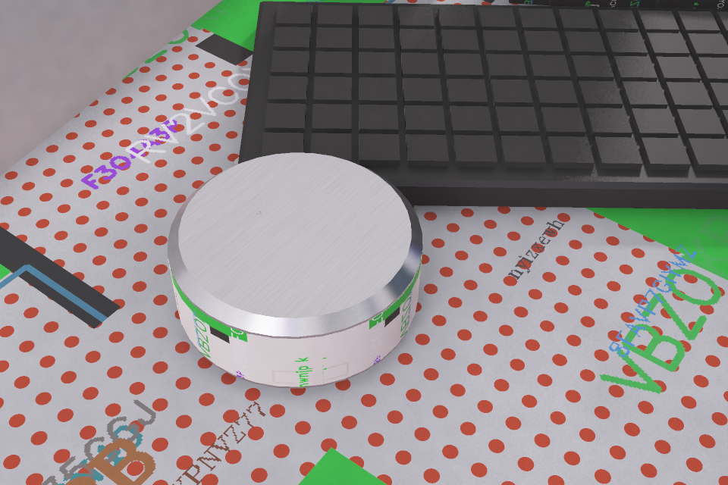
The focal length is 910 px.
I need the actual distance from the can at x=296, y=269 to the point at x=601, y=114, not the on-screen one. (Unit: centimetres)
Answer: ~16.1 centimeters
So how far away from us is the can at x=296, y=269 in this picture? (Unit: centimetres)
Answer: ~29.0 centimeters
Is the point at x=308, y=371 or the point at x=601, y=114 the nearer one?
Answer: the point at x=308, y=371
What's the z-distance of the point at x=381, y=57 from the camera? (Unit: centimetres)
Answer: ~40.4 centimeters
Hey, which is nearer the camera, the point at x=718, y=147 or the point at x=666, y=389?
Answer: the point at x=666, y=389
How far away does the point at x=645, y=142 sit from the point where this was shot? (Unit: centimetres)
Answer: ~36.7 centimeters
